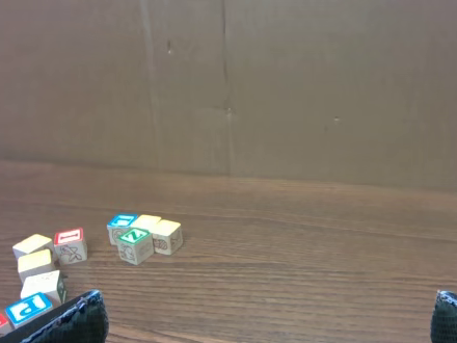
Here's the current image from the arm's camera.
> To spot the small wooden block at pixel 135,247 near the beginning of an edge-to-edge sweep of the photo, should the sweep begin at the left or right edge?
Left.
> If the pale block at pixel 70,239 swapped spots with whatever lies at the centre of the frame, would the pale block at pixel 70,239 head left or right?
Right.
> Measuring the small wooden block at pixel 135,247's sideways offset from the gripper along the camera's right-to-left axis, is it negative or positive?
Positive.
